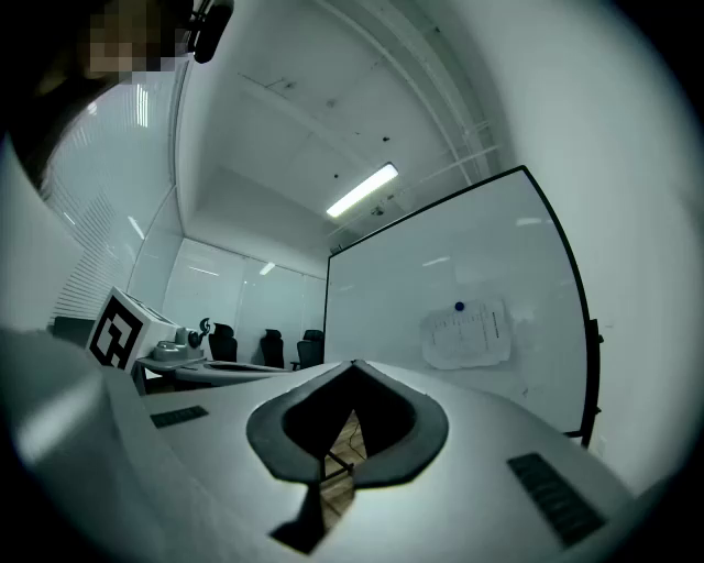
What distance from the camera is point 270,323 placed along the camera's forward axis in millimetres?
2694

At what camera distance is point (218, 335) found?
1671 mm

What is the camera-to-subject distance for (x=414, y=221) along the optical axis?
0.753 meters

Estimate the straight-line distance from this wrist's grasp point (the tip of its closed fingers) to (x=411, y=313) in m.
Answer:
0.605

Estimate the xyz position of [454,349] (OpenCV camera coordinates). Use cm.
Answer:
(34.3, 23.7, 48.9)

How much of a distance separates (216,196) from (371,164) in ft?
9.478

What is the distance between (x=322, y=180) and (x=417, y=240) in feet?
9.257

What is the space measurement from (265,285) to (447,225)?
300.9cm

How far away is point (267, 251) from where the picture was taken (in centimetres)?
302.0

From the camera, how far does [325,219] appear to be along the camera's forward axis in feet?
13.423

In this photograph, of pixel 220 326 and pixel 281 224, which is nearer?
pixel 220 326

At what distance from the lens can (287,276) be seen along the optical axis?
3194 mm

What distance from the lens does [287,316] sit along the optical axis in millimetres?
2966

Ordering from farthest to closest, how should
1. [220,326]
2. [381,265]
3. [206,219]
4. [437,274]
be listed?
1. [206,219]
2. [220,326]
3. [381,265]
4. [437,274]

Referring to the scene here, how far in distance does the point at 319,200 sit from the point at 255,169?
140.8 centimetres

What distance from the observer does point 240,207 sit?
2.728 m

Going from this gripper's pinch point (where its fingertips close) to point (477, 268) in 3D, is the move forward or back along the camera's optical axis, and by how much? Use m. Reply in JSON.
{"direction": "forward", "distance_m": 0.395}

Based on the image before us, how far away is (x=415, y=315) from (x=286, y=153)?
9.963ft

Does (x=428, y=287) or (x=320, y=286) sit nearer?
(x=428, y=287)

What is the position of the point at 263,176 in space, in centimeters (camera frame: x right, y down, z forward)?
(-172.2, -197.1, 264.8)

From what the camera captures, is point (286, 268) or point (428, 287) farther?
point (286, 268)

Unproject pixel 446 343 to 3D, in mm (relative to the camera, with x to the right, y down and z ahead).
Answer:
(324, 225, 517)

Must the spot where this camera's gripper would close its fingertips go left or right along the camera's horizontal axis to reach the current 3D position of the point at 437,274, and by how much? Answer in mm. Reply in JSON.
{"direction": "right", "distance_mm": 336}

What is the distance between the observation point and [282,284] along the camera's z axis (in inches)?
121.09

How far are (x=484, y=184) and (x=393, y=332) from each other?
2.437 ft

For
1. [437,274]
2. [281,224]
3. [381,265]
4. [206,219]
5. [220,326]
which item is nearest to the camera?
[437,274]

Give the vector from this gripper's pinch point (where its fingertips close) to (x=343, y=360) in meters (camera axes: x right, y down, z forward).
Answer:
(-0.048, 0.396, 0.761)
